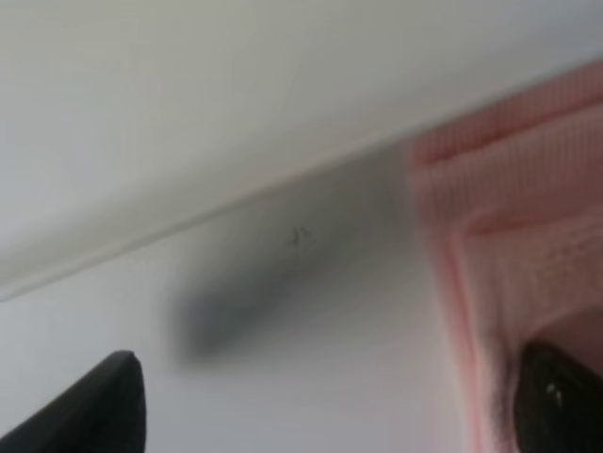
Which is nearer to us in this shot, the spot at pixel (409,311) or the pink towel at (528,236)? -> the pink towel at (528,236)
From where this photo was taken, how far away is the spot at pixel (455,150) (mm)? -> ~112 millimeters
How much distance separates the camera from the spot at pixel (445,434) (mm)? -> ~146 millimeters
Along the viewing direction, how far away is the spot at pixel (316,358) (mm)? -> ~138 millimeters
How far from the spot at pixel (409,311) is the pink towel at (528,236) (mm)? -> ~34 millimeters
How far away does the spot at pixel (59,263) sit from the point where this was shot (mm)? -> ~124 millimeters
